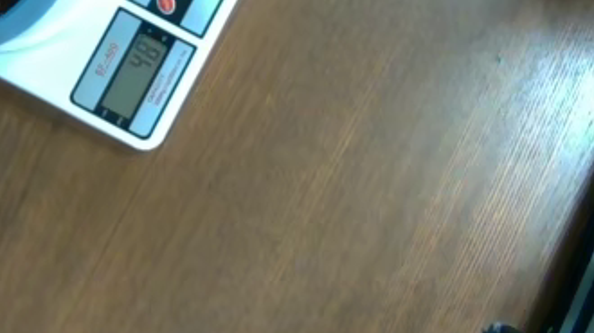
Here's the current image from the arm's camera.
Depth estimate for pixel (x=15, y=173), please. around 36 centimeters
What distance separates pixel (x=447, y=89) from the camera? around 39 centimeters
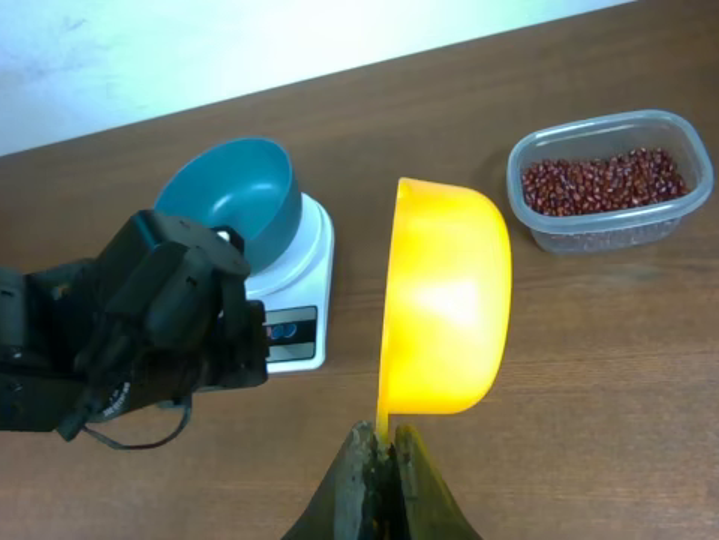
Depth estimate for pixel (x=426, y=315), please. around 10 centimeters
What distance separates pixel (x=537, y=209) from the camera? around 44 centimeters
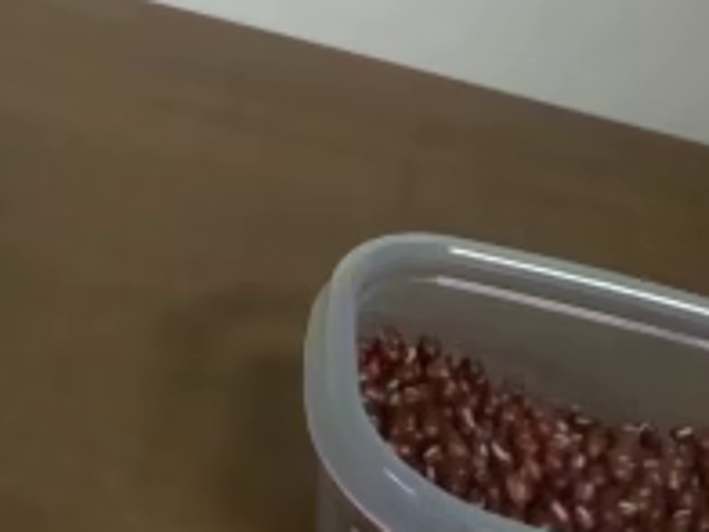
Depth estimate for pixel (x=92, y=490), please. around 33 centimeters
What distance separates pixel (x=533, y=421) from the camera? around 34 centimeters
